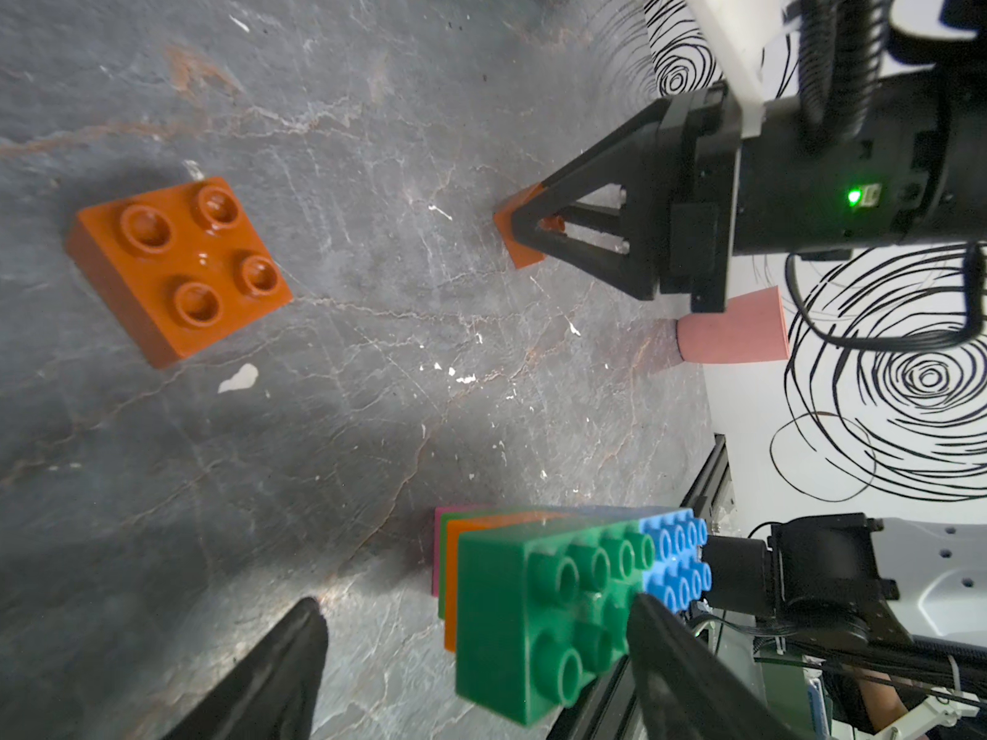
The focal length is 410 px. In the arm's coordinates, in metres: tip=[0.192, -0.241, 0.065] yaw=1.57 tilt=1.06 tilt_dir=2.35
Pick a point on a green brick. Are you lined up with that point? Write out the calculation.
Green brick: at (546, 597)
Where the gripper would land if it went straight down: (474, 608)
Offset right in the picture ~ 0.002 m
Offset up in the picture ~ 0.005 m
Picture right, in the arm's axes = (cos(yaw), sin(yaw)) = (cos(1.57), sin(1.57)) = (0.001, 1.000)
Picture up, in the arm's axes = (-sin(yaw), cos(yaw)) = (-1.000, 0.001)
Move = offset right * picture right + offset up * picture up = 0.002 * (0.001, 1.000) + 0.005 * (-1.000, 0.001) = (-0.005, 0.002) m
Target = tip + move = (0.192, -0.241) + (-0.005, 0.002) = (0.187, -0.239) m
Distance to move = sqrt((-0.005)**2 + 0.002**2) = 0.005 m
Lined up (within 0.02 m)? 0.005 < 0.02, so yes
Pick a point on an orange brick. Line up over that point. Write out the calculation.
Orange brick: at (168, 250)
Where the gripper would land if it went straight down: (474, 608)
Offset right in the picture ~ -0.057 m
Offset up in the picture ~ 0.072 m
Picture right, in the arm's axes = (cos(yaw), sin(yaw)) = (cos(1.57), sin(1.57)) = (0.001, 1.000)
Picture up, in the arm's axes = (-sin(yaw), cos(yaw)) = (-1.000, 0.001)
Move = offset right * picture right + offset up * picture up = -0.057 * (0.001, 1.000) + 0.072 * (-1.000, 0.001) = (-0.072, -0.057) m
Target = tip + move = (0.192, -0.241) + (-0.072, -0.057) = (0.120, -0.298) m
Distance to move = sqrt((-0.072)**2 + (-0.057)**2) = 0.092 m
Lined up before the move (within 0.02 m)? 0.092 >= 0.02, so no
